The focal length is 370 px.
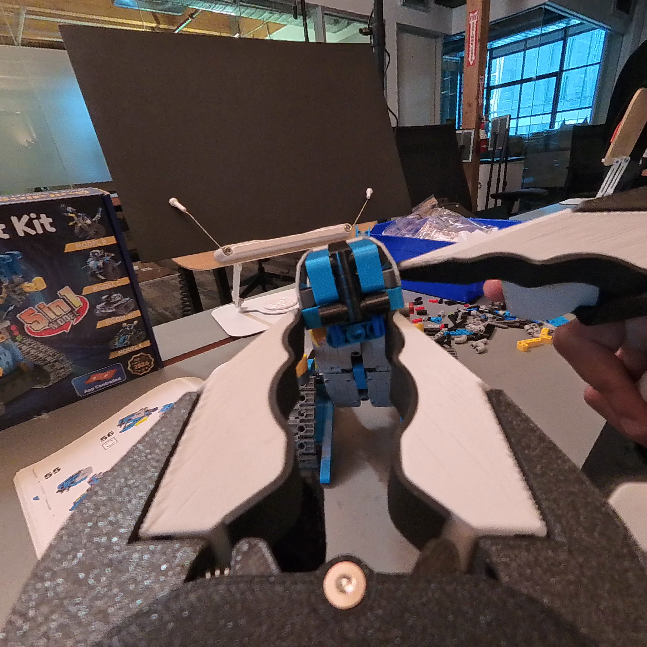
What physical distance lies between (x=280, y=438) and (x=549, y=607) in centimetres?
5.4

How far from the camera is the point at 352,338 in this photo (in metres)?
0.13

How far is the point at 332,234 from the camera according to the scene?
0.57m

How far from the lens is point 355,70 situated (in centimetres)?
63.0

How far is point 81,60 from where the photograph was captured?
0.48 m

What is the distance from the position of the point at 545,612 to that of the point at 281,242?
526mm

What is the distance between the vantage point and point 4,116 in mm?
3055

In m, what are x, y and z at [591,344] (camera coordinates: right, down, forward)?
(0.126, 0.010, 0.162)

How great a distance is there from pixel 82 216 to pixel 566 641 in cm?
48.0

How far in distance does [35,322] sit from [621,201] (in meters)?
0.49

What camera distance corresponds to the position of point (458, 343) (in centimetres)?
47.3

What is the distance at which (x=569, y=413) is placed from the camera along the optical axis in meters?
0.32

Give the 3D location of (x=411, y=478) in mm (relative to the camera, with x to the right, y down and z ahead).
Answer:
(18, 31, 68)

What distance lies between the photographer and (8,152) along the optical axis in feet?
10.15

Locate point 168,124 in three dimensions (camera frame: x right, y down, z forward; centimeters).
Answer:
(-19.7, -25.4, 51.2)

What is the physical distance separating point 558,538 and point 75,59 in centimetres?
64.0

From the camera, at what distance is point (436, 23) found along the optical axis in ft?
16.97

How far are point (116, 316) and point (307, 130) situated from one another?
0.39 meters
